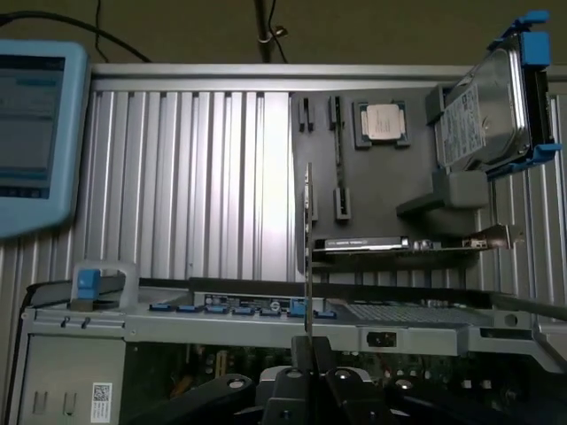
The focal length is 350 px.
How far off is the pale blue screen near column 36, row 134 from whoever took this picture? about 38.7 centimeters
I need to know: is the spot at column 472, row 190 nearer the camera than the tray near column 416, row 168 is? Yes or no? yes
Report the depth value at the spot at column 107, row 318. about 23.5 centimeters
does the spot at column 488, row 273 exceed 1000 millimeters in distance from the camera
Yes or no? no
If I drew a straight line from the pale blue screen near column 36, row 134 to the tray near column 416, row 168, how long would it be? about 43.6 centimeters
